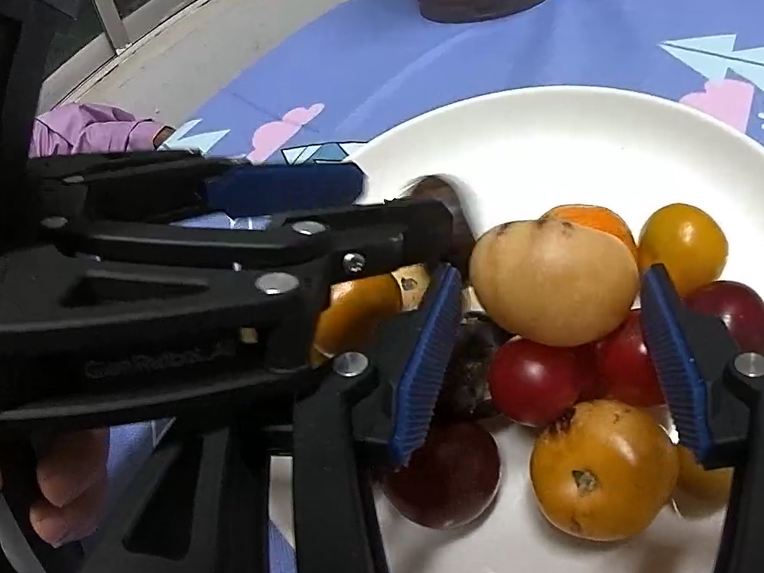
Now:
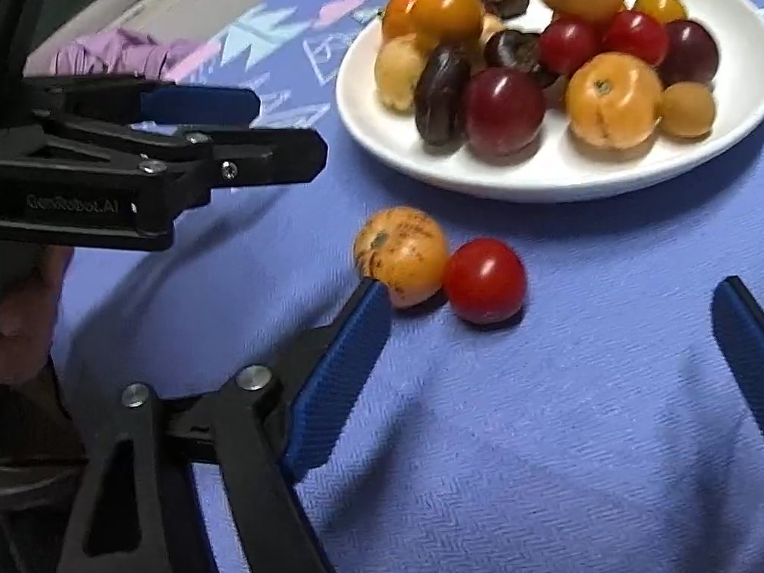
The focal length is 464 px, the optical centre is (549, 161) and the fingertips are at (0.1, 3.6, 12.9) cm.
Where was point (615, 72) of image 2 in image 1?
[602, 460]
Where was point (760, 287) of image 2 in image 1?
out of view
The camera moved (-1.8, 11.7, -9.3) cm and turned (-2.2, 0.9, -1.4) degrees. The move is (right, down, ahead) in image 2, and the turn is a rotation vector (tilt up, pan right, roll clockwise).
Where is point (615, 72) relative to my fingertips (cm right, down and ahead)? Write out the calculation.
Same point in image 1: (602, 460)
Lens distortion: too large to triangulate
Estimated depth: about 20.3 cm
Right of the camera = (x - centre x) * depth / focal length = (615 - 549) * 20.3 / 464 = 2.9 cm
Down from the camera = (y - centre y) * depth / focal length = (72 - 161) * 20.3 / 464 = -3.9 cm
From the fingertips = (right, down, depth) - fingertips = (2.9, -3.9, 20.3) - (0.1, 3.6, 12.9) = (2.8, -7.5, 7.4) cm
Would the fingertips close on that exact spot? no
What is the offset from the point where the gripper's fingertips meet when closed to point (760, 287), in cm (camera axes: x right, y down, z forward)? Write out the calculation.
Same point in image 1: out of view, so can't triangulate
Estimated depth: about 16.6 cm
Right of the camera: about 8.4 cm
Down from the camera: about 5.0 cm
From the fingertips = (right, down, depth) - fingertips = (8.4, 5.0, 16.6) - (0.1, 3.6, 12.9) = (8.3, 1.4, 3.7) cm
Would the fingertips close on that exact spot? no
